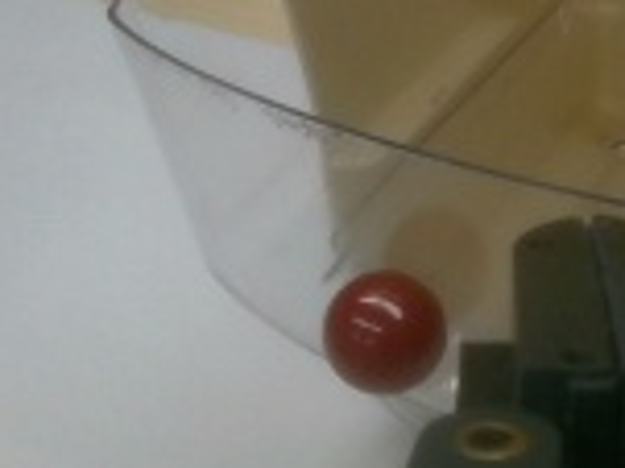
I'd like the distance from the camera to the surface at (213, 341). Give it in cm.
32.2 cm

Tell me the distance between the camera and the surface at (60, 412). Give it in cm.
31.3 cm

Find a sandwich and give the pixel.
not visible

